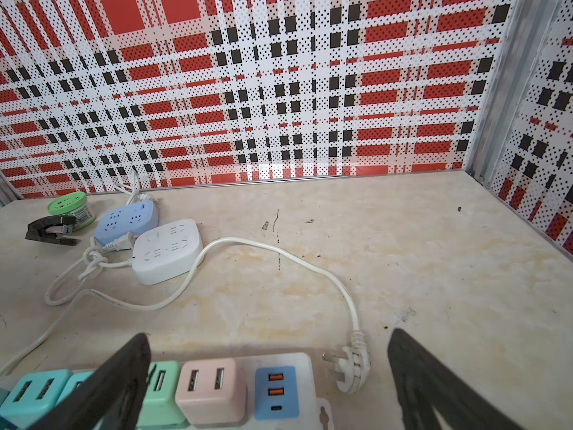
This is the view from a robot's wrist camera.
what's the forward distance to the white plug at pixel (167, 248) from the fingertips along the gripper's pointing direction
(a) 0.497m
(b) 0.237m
(b)
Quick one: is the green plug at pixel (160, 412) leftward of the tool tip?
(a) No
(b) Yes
(b)
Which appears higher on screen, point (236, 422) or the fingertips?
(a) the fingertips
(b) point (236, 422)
(a)
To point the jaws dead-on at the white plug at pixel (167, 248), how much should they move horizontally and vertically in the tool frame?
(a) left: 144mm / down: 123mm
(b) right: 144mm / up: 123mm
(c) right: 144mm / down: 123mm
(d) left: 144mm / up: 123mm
(a)
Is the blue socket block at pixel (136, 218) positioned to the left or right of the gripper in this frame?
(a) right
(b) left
(b)
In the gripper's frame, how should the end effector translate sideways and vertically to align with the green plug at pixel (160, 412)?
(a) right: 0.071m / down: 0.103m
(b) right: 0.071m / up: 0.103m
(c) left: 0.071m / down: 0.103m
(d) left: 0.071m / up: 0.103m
(c)
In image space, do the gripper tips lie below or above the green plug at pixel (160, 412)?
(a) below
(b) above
(b)
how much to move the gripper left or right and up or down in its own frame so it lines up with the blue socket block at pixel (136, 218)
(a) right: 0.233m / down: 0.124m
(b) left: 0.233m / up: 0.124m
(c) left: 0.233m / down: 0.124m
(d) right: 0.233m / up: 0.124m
(c)
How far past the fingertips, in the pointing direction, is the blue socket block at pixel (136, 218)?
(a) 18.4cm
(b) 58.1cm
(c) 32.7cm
(c)
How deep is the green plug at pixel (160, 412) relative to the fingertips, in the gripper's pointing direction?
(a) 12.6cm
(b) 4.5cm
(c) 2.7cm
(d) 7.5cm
(c)
